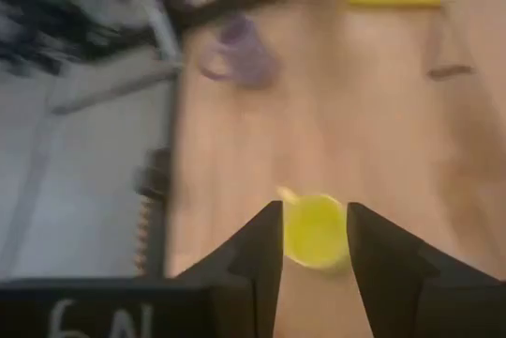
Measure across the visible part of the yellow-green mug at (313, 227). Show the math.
Actual size ≈ 8.9 cm
Edges: (311, 195), (317, 270)
Size in pixels = √((317 − 311)² + (270 − 195)²) = 75 px
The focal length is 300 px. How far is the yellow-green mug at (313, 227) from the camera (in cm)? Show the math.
Distance = focal length × actual size ÷ size in pixels = 300 × 8.9 ÷ 75 = 35.6 cm
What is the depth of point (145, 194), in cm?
52.0
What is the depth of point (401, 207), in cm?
42.1
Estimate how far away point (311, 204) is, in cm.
37.6
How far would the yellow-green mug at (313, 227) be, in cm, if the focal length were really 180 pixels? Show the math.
Distance = focal length × actual size ÷ size in pixels = 180 × 8.9 ÷ 75 = 21.4 cm
